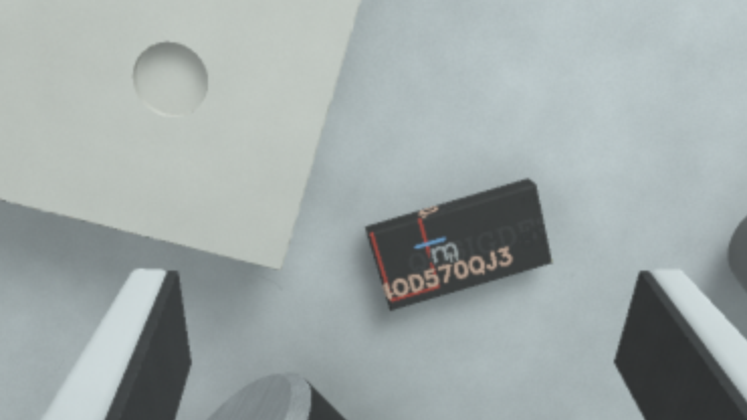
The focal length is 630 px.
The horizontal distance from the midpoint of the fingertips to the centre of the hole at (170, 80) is 6cm.
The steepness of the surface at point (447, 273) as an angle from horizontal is 0 degrees.
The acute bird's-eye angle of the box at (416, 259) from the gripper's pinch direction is 17 degrees.
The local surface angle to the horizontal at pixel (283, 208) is 0 degrees.
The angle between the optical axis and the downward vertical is 19 degrees.
